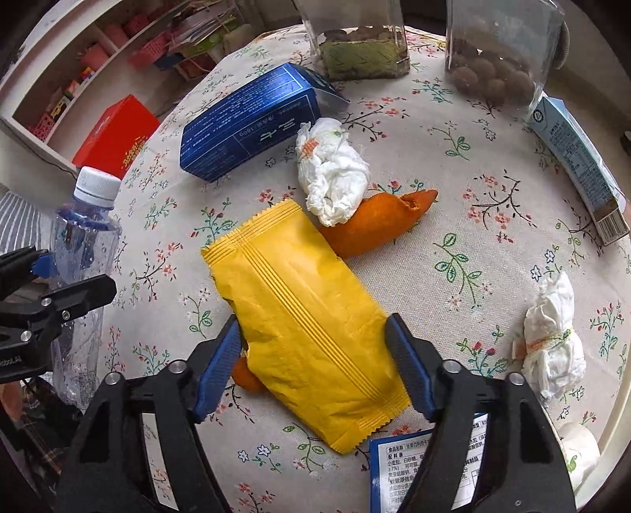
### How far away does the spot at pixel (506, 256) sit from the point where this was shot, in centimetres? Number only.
11.0

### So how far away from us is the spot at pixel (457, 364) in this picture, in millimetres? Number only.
70

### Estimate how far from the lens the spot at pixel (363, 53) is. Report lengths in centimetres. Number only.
15.3

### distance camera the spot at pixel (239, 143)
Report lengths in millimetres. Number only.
157

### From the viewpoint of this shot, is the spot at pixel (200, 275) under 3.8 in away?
No.

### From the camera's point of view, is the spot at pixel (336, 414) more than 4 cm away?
Yes.

